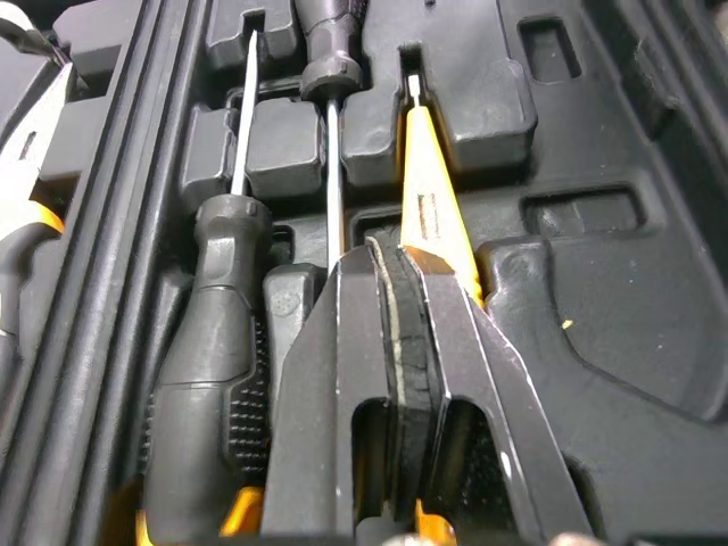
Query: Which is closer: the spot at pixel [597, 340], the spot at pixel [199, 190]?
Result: The spot at pixel [597, 340].
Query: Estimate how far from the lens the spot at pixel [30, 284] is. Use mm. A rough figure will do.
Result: 116 millimetres.
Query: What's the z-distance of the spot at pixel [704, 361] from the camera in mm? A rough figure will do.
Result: 87 millimetres.
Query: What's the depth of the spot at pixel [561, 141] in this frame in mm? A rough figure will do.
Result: 118 millimetres.
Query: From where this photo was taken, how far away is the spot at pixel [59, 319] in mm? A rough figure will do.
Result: 100 millimetres.
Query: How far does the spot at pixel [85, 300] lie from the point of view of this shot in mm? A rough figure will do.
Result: 102 millimetres.
